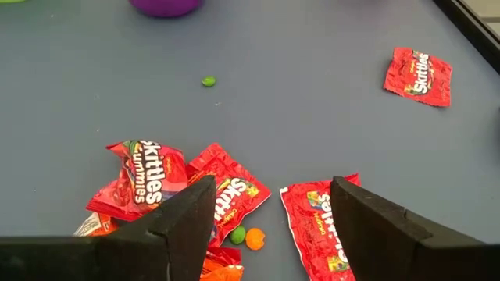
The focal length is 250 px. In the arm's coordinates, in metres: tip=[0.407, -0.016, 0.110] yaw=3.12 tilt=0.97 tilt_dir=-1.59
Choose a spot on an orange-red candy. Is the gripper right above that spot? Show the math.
Orange-red candy: at (254, 239)
Where the gripper would land: (264, 244)
Offset right in the picture ≈ -0.008 m
Offset up in the picture ≈ 0.004 m
Picture right, in the arm's axes = (cos(yaw), sin(yaw)) = (cos(3.12), sin(3.12)) = (-1.000, 0.022)
Picture up, in the arm's axes = (-sin(yaw), cos(yaw)) = (-0.022, -1.000)
Move = offset right × picture right + offset up × picture up = -0.008 × (-1.000, 0.022) + 0.004 × (-0.022, -1.000) = (0.008, -0.004) m
Goal = tip + move = (0.407, -0.016) + (0.008, -0.004) = (0.415, -0.020) m
Length of the move = √(0.008² + (-0.004)²) = 0.009 m
Lined up (within 0.02 m)? 0.009 < 0.02, so yes
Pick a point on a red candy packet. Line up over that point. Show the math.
Red candy packet: at (419, 73)
Where the gripper would land: (264, 244)
Offset right in the picture ≈ 0.192 m
Offset up in the picture ≈ 0.194 m
Picture right, in the arm's axes = (cos(yaw), sin(yaw)) = (cos(3.12), sin(3.12)) = (-1.000, 0.022)
Picture up, in the arm's axes = (-sin(yaw), cos(yaw)) = (-0.022, -1.000)
Move = offset right × picture right + offset up × picture up = 0.192 × (-1.000, 0.022) + 0.194 × (-0.022, -1.000) = (-0.196, -0.190) m
Goal = tip + move = (0.407, -0.016) + (-0.196, -0.190) = (0.211, -0.206) m
Length of the move = √((-0.196)² + (-0.190)²) = 0.273 m
Lined up already (within 0.02 m)? 0.273 ≥ 0.02, so no
